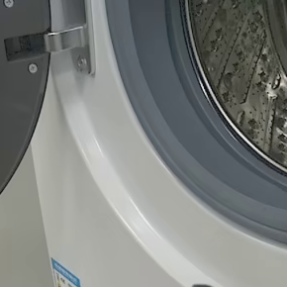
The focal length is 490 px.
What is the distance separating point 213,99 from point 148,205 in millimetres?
110

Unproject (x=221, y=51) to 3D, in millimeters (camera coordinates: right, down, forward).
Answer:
(84, -99, 571)

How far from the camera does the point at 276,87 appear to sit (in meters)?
0.606

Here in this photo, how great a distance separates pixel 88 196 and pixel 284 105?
0.891 feet

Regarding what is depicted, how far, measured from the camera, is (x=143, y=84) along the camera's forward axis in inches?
15.87

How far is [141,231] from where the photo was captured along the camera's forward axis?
17.36 inches

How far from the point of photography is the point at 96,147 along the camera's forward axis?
462mm

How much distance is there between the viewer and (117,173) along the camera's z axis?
458 mm

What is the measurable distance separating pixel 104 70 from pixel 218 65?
0.180m

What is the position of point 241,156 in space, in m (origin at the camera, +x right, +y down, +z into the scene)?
(0.081, 0.013, 0.416)

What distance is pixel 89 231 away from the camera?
497mm

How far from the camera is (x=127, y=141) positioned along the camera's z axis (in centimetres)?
43.6

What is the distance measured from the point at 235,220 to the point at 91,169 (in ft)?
0.491

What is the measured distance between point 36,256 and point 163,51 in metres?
0.507

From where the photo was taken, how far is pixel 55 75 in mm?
458

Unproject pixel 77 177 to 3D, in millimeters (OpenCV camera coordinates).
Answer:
(-64, 34, 478)

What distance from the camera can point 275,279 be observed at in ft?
1.182
